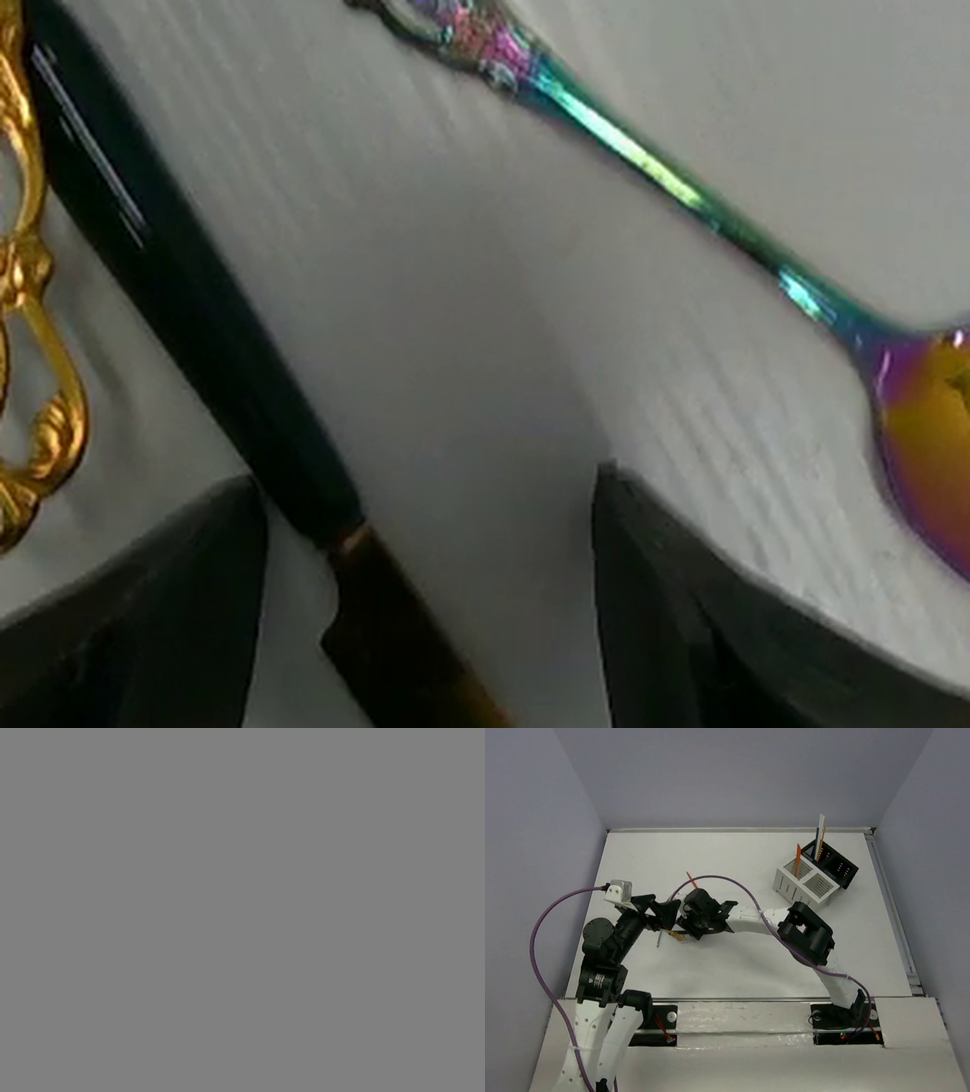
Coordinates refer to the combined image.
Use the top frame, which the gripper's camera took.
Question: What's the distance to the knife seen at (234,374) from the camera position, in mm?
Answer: It's roughly 141 mm from the lens.

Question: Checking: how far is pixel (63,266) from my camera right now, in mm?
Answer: About 146 mm from the camera.

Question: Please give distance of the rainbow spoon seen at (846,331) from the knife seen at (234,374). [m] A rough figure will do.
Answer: They're about 0.08 m apart.

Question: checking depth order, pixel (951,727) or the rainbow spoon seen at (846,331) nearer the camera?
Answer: Pixel (951,727) is closest.

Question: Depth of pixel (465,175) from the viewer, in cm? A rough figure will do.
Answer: Close to 15 cm.

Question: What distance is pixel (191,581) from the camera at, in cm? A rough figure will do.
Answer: I'd say 11 cm.

